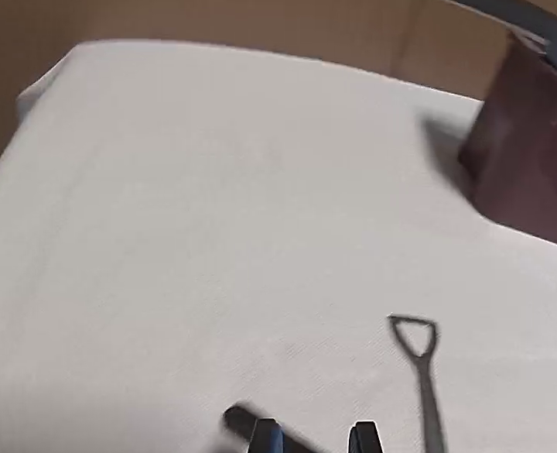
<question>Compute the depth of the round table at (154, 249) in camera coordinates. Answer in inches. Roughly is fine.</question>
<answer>8 inches</answer>
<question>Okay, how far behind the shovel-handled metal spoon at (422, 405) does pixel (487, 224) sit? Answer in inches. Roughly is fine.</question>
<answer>4 inches</answer>
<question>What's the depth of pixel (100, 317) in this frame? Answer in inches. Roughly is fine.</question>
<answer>7 inches</answer>
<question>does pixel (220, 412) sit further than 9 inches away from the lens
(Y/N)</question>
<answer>N</answer>
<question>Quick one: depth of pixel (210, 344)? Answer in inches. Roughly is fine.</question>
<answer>7 inches</answer>
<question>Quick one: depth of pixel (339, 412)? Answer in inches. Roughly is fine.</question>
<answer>6 inches</answer>
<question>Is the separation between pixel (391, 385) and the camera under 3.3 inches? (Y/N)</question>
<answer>N</answer>
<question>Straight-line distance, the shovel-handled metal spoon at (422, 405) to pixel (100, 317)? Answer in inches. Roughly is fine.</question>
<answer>5 inches</answer>
